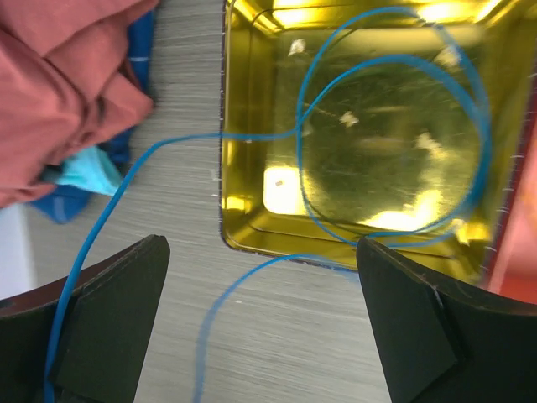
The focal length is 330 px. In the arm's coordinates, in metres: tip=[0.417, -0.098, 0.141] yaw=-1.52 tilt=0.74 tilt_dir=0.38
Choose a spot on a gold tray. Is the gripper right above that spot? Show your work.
Gold tray: at (390, 143)
Spot straight below the gripper: (305, 200)
Gap right in the image ~ 0.060 m
Gap up in the image ~ 0.045 m
Image right, in the arm's axes = (cos(yaw), sin(yaw)) = (cos(-1.52), sin(-1.52)) = (0.051, -0.999)
Image up, in the arm's axes = (-sin(yaw), cos(yaw)) = (0.999, 0.051)
Move = gap right * image right + gap up * image up = 0.060 * (0.051, -0.999) + 0.045 * (0.999, 0.051) = (0.048, -0.058) m
Target = tip + move = (0.417, -0.098) + (0.048, -0.058) = (0.465, -0.156) m
Length of the move = sqrt(0.048**2 + (-0.058)**2) = 0.075 m
Lined up (within 0.02 m)? 0.075 >= 0.02, so no
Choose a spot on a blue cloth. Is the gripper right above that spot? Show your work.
Blue cloth: at (68, 201)
Spot straight below the gripper: (305, 200)
Gap right in the image ~ -0.227 m
Gap up in the image ~ -0.009 m
Image right, in the arm's axes = (cos(yaw), sin(yaw)) = (cos(-1.52), sin(-1.52)) = (0.051, -0.999)
Image up, in the arm's axes = (-sin(yaw), cos(yaw)) = (0.999, 0.051)
Move = gap right * image right + gap up * image up = -0.227 * (0.051, -0.999) + (-0.009) * (0.999, 0.051) = (-0.021, 0.226) m
Target = tip + move = (0.417, -0.098) + (-0.021, 0.226) = (0.396, 0.128) m
Length of the move = sqrt((-0.021)**2 + 0.226**2) = 0.227 m
Lined up (within 0.02 m)? 0.227 >= 0.02, so no
